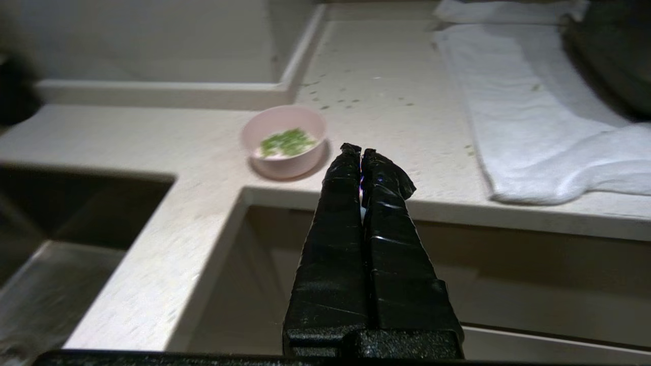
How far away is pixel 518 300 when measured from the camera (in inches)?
21.26

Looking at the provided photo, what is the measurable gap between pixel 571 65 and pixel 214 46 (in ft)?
1.99

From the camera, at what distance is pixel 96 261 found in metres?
0.64

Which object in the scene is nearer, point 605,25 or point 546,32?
point 605,25

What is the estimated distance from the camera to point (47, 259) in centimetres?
64.8

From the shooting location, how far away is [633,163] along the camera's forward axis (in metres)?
0.40

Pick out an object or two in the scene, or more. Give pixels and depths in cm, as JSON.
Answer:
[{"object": "small pink bowl", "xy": [284, 139], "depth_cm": 49.3}]

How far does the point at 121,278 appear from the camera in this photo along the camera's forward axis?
357 millimetres

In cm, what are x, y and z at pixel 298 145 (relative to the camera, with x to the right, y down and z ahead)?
(-3.9, -6.3, 48.6)

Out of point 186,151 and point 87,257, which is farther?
point 87,257

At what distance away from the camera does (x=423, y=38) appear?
2.349ft

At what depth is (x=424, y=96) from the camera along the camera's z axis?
55.7 centimetres

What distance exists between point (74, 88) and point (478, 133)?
71.0 centimetres

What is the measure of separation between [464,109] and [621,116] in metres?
0.21

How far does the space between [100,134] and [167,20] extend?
0.22 metres

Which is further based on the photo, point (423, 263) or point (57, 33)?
point (57, 33)

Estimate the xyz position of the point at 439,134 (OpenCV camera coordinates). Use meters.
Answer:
(0.167, -0.078, 0.483)

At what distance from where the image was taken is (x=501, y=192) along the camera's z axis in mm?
382
